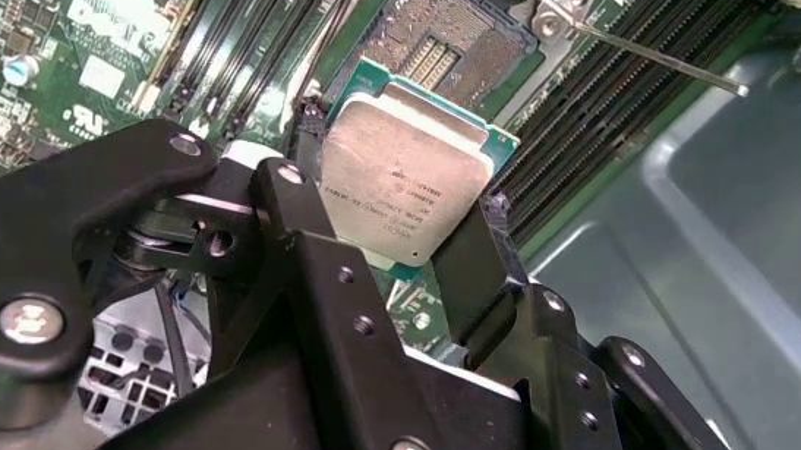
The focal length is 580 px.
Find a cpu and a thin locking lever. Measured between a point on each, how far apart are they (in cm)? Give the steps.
Cpu: at (404, 188), depth ≈ 15.4 cm
Thin locking lever: at (661, 59), depth ≈ 15.4 cm
Offset across the image ≈ 7.7 cm
Depth offset = 15.4 − 15.4 = 0.0 cm
Distance = √(offset across the image² + depth offset²) = √(7.7² + 0.0²) = 7.7 cm
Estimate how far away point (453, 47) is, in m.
0.200
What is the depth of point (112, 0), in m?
0.193
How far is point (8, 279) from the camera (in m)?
0.064
